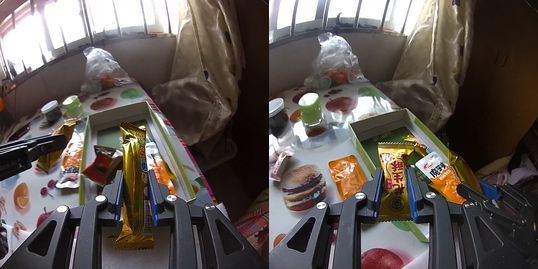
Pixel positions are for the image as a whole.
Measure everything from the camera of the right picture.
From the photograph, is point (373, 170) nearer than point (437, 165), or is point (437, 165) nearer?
point (373, 170)

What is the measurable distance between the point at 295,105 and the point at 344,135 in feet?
0.726

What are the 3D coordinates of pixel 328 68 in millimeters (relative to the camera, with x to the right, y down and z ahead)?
(-241, -224, 325)

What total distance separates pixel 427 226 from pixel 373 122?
0.750ft

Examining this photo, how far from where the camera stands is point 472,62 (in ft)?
1.950

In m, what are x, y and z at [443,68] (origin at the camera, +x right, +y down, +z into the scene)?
(0.194, -0.314, 0.530)

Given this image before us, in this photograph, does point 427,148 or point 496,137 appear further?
point 496,137

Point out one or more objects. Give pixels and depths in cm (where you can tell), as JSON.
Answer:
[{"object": "gold candy packet", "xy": [394, 165], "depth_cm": 11.4}, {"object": "orange packet", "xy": [347, 176], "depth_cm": 18.8}, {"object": "clear plastic bag", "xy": [336, 60]}, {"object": "dark jar", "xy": [275, 116]}, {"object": "green-lidded jar", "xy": [310, 110], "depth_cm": 21.8}, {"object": "curtain", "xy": [436, 62], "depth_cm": 51.1}]

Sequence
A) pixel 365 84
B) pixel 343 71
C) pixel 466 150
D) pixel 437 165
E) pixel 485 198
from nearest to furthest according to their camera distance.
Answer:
pixel 485 198
pixel 437 165
pixel 343 71
pixel 365 84
pixel 466 150

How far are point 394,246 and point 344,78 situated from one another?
49.6 cm

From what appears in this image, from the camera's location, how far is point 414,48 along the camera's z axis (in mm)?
571

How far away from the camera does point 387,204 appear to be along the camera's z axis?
3.74 inches

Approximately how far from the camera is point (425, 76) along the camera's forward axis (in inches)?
24.36

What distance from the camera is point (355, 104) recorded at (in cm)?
33.7

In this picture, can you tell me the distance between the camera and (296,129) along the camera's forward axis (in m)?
0.224

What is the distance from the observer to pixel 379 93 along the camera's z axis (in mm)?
409

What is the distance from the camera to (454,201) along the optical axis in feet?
0.549

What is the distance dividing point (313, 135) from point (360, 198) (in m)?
0.235
